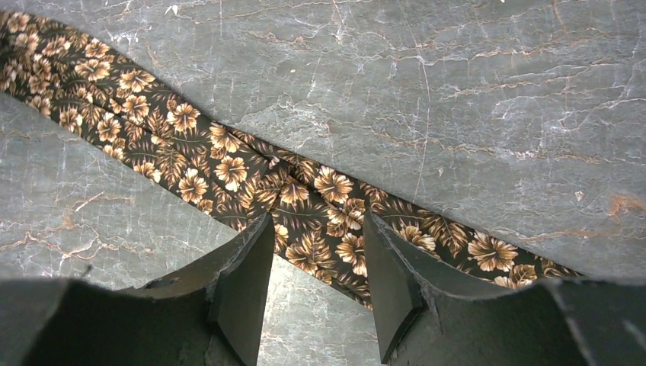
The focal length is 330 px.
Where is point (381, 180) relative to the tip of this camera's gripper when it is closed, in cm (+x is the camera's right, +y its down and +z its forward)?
(3.9, -1.9, 5.7)

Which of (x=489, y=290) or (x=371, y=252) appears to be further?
(x=371, y=252)

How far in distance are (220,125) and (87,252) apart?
15.5 cm

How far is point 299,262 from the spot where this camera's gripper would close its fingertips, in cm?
6.9

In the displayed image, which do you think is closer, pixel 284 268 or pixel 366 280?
pixel 366 280

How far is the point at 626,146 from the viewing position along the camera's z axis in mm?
173

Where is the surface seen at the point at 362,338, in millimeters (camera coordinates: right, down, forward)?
(25, 94, 200)

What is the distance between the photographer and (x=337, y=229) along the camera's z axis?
0.670 ft

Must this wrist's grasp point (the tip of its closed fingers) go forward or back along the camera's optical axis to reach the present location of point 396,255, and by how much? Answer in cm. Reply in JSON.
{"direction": "back", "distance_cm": 5.5}

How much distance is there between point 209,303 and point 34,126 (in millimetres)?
341

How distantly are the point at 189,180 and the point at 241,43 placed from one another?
0.11 m

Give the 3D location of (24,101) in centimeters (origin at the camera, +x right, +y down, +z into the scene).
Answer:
(-27.4, -7.7, 30.2)

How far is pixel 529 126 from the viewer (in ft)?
0.61

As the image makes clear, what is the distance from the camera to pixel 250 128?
0.772ft

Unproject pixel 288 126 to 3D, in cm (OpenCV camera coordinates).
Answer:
(-2.3, -4.0, 22.8)

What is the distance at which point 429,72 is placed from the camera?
205 mm

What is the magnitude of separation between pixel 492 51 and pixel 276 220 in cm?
16.8

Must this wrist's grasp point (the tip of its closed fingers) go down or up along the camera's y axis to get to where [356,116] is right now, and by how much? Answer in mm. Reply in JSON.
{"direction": "up", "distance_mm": 61}

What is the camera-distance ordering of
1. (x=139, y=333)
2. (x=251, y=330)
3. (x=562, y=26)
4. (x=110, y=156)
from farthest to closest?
1. (x=110, y=156)
2. (x=562, y=26)
3. (x=251, y=330)
4. (x=139, y=333)

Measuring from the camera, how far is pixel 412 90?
207 millimetres

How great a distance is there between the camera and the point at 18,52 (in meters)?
0.31

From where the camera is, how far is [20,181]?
294 mm

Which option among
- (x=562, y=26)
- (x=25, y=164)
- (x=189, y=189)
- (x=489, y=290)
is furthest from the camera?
(x=25, y=164)

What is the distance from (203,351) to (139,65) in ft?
0.90

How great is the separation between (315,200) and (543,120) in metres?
0.14

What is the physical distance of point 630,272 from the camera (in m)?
0.17

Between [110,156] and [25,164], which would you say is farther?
[25,164]
